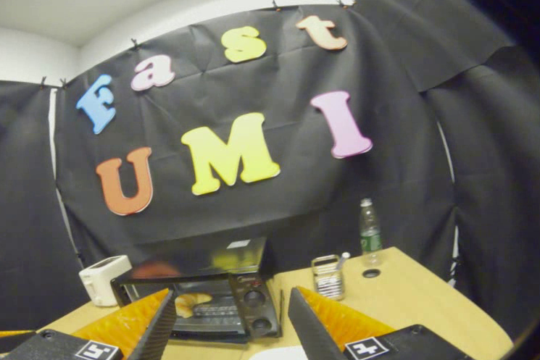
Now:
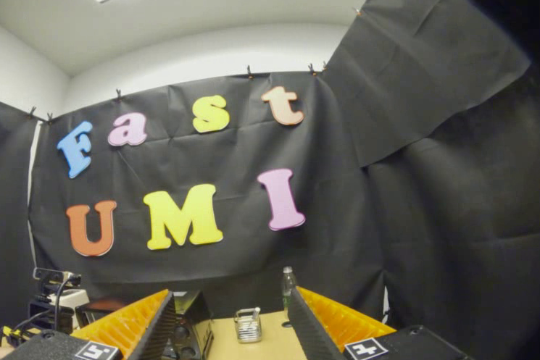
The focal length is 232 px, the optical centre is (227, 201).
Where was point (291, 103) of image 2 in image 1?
[330, 30]
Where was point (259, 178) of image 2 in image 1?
[313, 102]
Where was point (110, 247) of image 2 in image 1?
[150, 200]
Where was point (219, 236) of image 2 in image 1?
[275, 170]
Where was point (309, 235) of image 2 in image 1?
[376, 165]
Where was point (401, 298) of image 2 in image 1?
[473, 239]
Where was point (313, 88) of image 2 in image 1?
[348, 18]
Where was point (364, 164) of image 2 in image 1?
[423, 89]
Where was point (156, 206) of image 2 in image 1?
[197, 145]
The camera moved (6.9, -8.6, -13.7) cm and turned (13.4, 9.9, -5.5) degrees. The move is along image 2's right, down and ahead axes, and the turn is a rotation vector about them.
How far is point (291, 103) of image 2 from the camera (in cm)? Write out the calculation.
In image 1: (330, 30)
Lens distortion: too large to triangulate
Depth ≈ 121.4 cm
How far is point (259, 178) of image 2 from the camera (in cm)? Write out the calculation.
In image 1: (313, 102)
Lens distortion: too large to triangulate
Depth ≈ 104.6 cm
